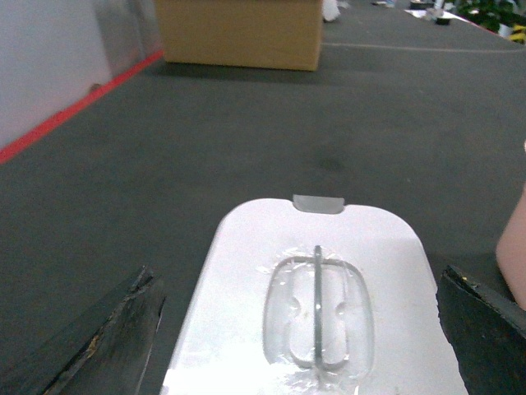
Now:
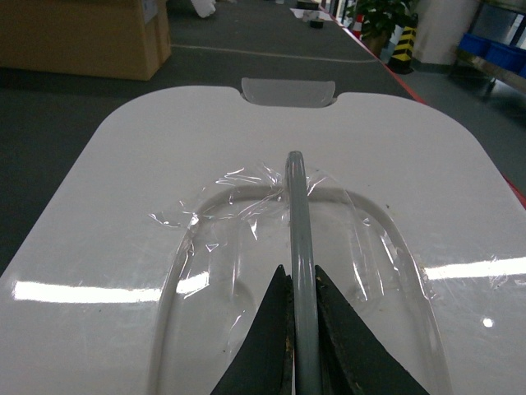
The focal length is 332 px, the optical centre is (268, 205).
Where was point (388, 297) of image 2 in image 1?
out of view
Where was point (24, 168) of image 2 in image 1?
[255, 135]
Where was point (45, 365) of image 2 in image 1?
out of view
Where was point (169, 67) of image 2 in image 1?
[325, 61]
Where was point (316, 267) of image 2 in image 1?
on the gripper
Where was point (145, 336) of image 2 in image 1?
out of view
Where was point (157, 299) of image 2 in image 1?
out of view
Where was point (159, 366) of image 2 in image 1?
out of view
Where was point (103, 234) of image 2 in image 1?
out of view
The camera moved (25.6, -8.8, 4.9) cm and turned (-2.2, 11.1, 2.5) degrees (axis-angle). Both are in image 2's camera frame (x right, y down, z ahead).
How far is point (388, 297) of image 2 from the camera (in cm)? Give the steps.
Same point in image 1: out of view, so can't triangulate
Depth ≈ 12.7 cm
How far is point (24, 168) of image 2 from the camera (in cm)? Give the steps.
Same point in image 1: (255, 135)
Lens distortion: small
Corrected for the turn = (255, 135) rotated by (2.2, -11.1, -2.5) degrees = (185, 121)
Parallax in x = 185 − 24 = 161 px
Pixels from centre = 185 − 268 = -83 px
Depth = (focal length × move right − pixels from centre × move ahead) / parallax = (332 × 25.6 − (-83) × 4.9) / 161 = (8499.2 − (-406.7)) / 161 = 8905.9 / 161 = 55.3 cm
